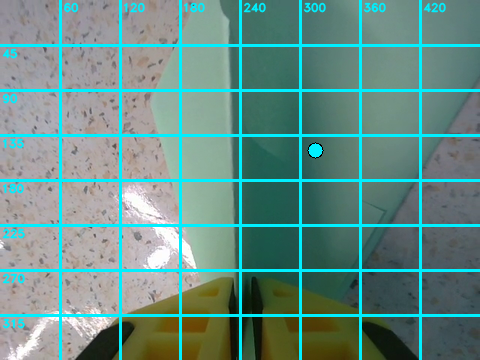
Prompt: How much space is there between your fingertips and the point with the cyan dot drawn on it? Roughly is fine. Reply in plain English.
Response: Close to 2 inches.

